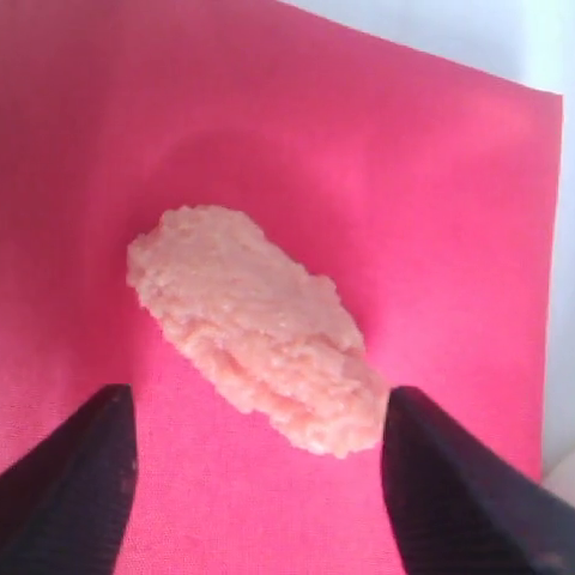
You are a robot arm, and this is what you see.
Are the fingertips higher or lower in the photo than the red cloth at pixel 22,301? The fingertips are lower in the photo.
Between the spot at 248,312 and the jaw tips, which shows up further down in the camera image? In the camera image, the jaw tips appear further down.
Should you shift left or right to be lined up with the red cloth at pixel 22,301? Looks like left.
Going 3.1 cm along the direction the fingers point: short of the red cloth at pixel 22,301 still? No.
